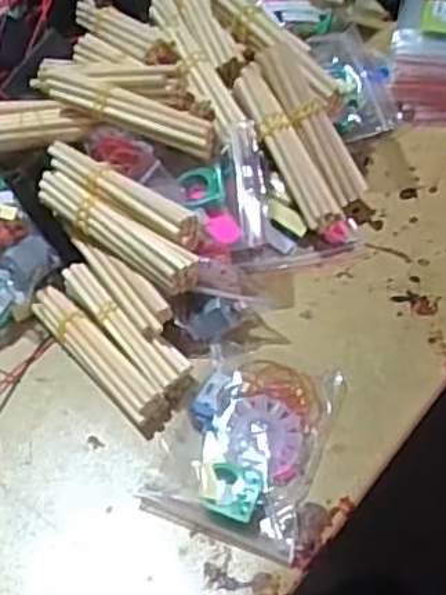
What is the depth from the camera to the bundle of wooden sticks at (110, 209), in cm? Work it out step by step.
Edge pixels: (50, 163), (198, 266)
Actual span parallel to the image plane ≈ 10.1 cm
Span in pixels = √((198 - 50)² + (266 - 163)²) = 180 px
Focal length ≈ 770 px
Distance from the camera = focal length × actual span / span in pixels = 770 × 10.1 / 180 = 43.2 cm
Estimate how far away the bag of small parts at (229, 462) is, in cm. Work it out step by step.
Edge pixels: (287, 365), (219, 540)
Actual span parallel to the image plane ≈ 9.3 cm
Span in pixels = √((287 - 219)² + (540 - 365)²) = 188 px
Distance from the camera = focal length × actual span / span in pixels = 770 × 9.3 / 188 = 38.1 cm
